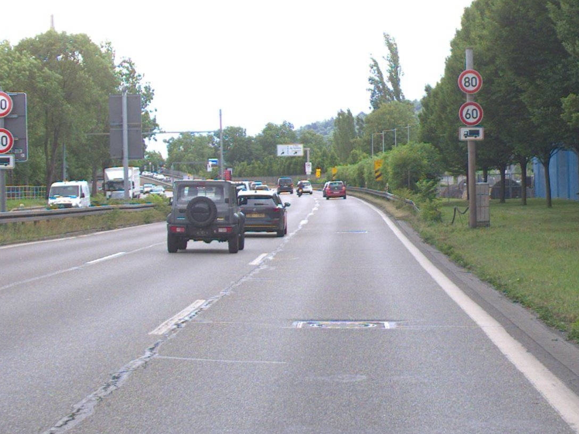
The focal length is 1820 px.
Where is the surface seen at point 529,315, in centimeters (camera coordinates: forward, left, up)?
(2210, -292, -120)

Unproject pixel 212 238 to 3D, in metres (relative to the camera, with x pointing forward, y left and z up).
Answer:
(41.43, 1.76, -0.49)

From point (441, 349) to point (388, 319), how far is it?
400cm

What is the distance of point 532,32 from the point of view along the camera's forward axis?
49785mm

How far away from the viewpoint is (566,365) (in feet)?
52.1

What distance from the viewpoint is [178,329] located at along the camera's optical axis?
19298mm

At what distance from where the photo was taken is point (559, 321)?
69.3 feet

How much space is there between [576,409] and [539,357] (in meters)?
3.84

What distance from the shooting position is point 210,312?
73.4ft

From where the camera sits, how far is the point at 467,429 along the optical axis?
11.5 meters

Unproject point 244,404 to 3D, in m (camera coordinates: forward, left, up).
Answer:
(12.70, 0.31, -1.30)

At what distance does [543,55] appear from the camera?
4926 centimetres

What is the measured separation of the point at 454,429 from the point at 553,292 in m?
13.8

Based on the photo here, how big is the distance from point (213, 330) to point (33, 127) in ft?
117

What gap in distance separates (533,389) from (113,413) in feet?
11.6

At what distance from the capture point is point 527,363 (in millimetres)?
15987

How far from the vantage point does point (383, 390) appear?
13.7 meters

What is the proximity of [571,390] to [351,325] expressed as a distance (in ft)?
22.7
